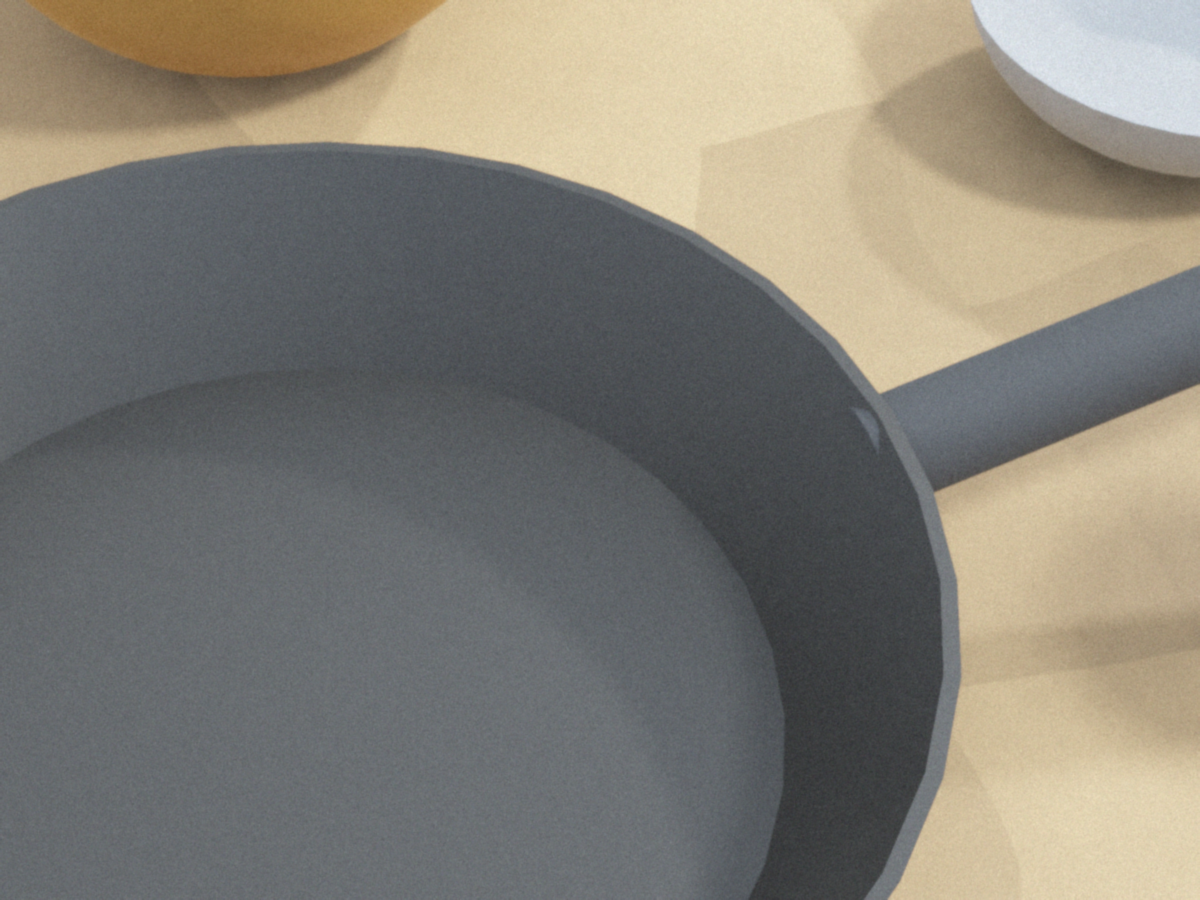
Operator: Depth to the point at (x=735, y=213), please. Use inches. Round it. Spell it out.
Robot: Nineteen inches.
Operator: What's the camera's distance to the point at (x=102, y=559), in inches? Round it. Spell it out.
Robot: Sixteen inches.
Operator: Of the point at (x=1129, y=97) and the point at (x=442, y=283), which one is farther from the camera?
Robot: The point at (x=1129, y=97).
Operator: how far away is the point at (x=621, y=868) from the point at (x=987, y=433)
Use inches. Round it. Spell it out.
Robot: Four inches.
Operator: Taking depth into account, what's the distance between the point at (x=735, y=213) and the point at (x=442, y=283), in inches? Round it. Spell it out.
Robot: Three inches.
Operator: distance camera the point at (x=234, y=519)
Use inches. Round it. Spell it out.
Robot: Seventeen inches.
